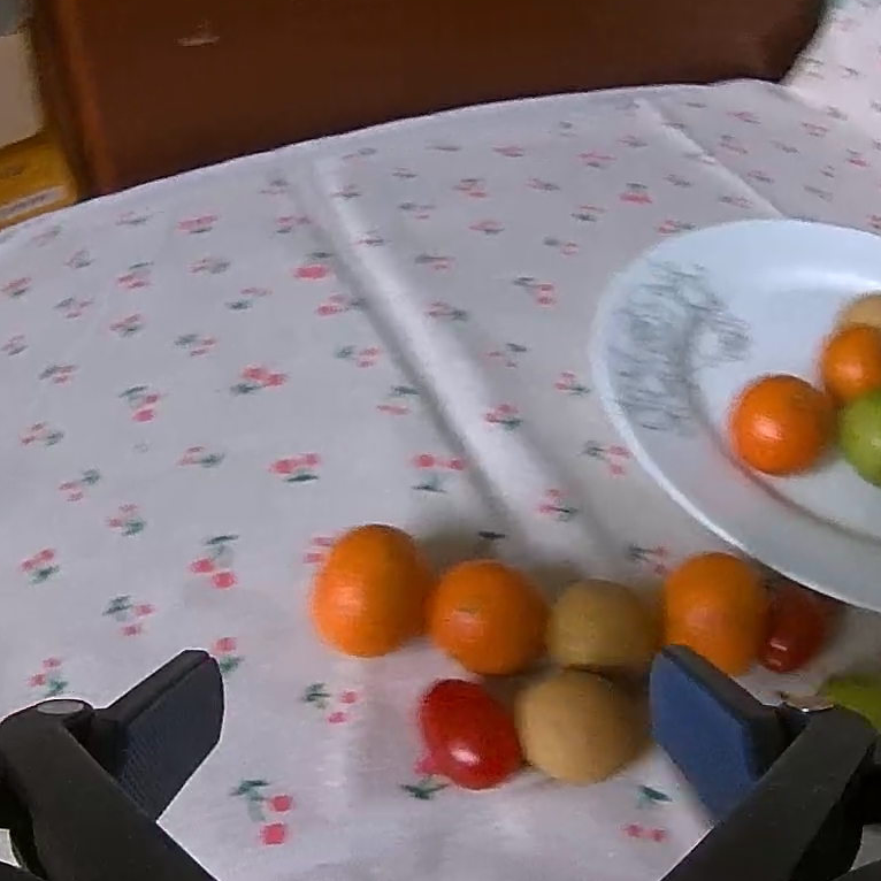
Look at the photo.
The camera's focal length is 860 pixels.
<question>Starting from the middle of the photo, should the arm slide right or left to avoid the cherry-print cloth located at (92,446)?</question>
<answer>right</answer>
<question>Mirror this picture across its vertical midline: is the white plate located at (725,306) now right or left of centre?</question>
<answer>left</answer>
